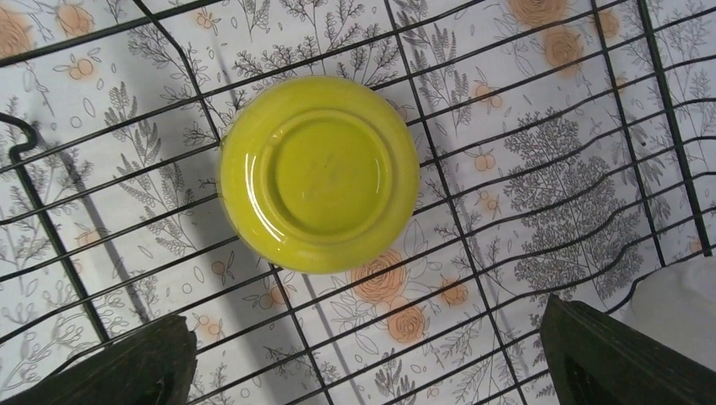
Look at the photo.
Question: What's the distance from my viewpoint to pixel [211, 227]?
Answer: Approximately 0.225 m.

Question: Depth estimate for pixel [431, 183], please.
Answer: Approximately 0.245 m.

Question: What is the distance between the camera and pixel [396, 58]?
Answer: Approximately 0.236 m.

